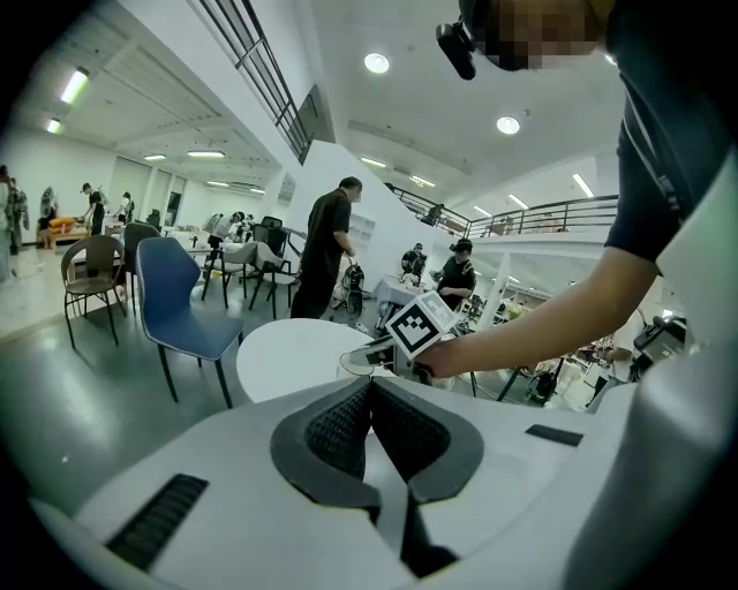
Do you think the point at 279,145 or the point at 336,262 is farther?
the point at 279,145

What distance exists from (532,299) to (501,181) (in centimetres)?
521.7

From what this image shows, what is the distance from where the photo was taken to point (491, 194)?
6.637 metres

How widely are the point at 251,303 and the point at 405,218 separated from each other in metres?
4.669

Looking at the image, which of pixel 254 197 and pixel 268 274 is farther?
pixel 254 197

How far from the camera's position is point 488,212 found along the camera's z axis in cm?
824.8

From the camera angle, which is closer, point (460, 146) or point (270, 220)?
point (270, 220)

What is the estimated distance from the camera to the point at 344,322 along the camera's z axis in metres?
2.828

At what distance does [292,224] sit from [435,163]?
684.7 centimetres

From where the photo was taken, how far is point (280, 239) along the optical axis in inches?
113.59

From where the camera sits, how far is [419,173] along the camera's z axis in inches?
306.46

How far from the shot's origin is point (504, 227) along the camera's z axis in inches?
211.85

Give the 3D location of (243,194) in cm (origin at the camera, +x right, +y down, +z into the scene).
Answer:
(-526.9, -415.4, 571.9)

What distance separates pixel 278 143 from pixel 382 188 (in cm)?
299.5

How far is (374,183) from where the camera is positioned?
460.7 centimetres

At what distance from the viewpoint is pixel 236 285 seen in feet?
8.707

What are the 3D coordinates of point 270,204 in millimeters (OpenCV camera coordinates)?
(-2429, -2170, 3615)
